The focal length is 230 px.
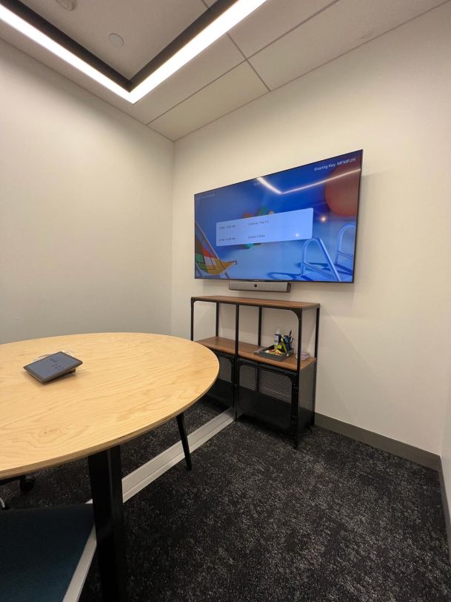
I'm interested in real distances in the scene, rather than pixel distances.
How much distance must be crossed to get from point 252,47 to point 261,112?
20.0 inches

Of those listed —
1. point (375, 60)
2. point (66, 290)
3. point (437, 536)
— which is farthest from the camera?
point (66, 290)

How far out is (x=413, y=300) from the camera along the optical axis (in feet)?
5.21

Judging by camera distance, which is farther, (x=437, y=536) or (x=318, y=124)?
(x=318, y=124)

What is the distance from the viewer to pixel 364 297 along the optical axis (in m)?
1.77

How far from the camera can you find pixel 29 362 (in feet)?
3.33

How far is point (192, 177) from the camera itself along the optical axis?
110 inches

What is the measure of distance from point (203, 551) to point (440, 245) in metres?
2.14

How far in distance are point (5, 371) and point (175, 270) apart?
227 cm

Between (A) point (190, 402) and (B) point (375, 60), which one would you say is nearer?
(A) point (190, 402)

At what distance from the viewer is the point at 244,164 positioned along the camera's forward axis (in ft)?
7.71

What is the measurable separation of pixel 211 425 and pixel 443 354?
68.9 inches

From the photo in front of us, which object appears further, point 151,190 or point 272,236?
point 151,190

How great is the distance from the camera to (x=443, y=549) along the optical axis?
1074mm

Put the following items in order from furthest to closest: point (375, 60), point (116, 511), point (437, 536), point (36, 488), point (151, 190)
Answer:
point (151, 190) > point (375, 60) > point (36, 488) > point (437, 536) > point (116, 511)

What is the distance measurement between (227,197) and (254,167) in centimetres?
38

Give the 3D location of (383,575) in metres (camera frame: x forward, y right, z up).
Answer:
(0.97, 0.66, -1.15)

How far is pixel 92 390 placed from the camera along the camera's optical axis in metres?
0.79

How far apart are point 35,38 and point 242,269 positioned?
6.90ft

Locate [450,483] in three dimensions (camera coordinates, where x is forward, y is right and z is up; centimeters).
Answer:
(121, 117, -95)

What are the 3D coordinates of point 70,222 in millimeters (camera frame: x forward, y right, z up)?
(2139, -1426, 727)

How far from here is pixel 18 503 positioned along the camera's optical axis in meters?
1.26

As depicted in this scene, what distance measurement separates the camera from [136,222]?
2.64m
